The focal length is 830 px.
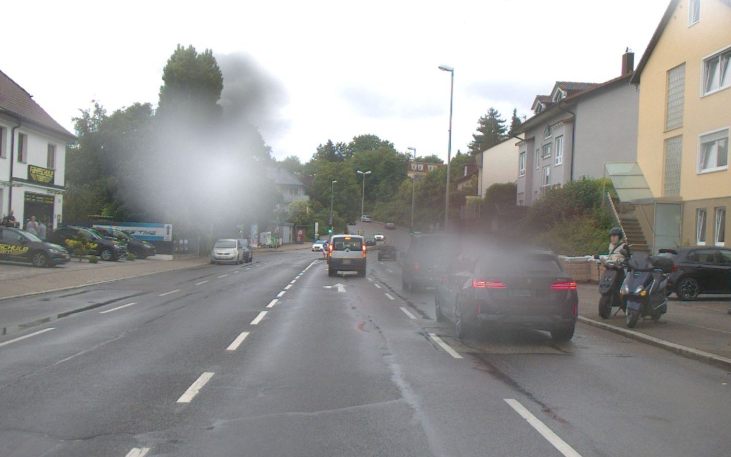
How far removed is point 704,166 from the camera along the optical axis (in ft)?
105

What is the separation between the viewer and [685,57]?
111ft

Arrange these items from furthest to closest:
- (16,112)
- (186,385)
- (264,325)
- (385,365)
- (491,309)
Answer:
1. (16,112)
2. (264,325)
3. (491,309)
4. (385,365)
5. (186,385)

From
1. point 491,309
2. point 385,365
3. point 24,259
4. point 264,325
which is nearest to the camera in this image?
point 385,365

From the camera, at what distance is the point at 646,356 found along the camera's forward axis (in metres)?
11.6

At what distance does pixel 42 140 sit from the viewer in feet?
148

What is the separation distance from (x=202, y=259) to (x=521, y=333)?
45.6 m

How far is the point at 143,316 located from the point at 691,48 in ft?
83.9

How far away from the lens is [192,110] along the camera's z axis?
6549 cm

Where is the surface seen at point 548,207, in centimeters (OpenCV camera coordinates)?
(862, -93, 3937)

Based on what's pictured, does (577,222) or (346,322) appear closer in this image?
(346,322)

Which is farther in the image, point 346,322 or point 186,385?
point 346,322

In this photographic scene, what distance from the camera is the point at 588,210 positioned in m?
38.9

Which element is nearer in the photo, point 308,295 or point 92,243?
point 308,295

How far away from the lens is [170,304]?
19.7 meters

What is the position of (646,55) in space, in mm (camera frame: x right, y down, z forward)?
(12564, -7374, 37562)

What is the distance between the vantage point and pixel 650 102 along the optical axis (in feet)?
122

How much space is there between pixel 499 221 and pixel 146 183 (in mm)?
23622

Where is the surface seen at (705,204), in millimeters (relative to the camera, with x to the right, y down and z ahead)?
(12859, -845, 31772)

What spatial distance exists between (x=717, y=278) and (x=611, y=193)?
60.4 feet

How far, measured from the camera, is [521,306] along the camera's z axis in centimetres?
1262

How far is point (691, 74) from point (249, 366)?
28123 mm

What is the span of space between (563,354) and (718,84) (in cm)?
2206
